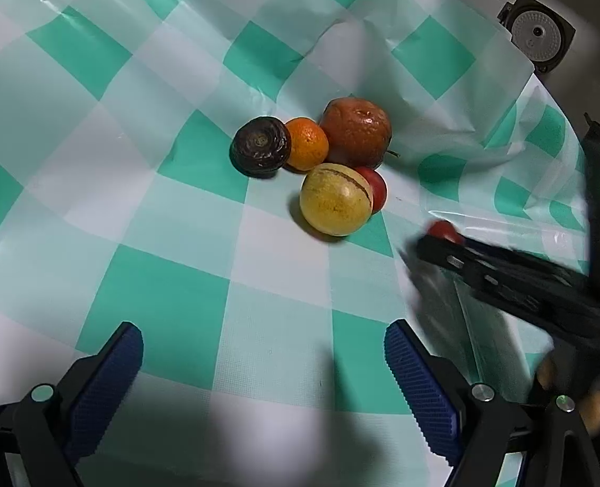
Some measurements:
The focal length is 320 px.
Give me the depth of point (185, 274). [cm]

about 14.4 cm

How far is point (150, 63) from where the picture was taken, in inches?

about 6.5 in

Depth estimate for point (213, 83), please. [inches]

about 7.9 in

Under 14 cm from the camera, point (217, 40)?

no

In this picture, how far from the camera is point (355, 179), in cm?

about 19.0 cm

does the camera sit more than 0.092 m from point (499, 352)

yes

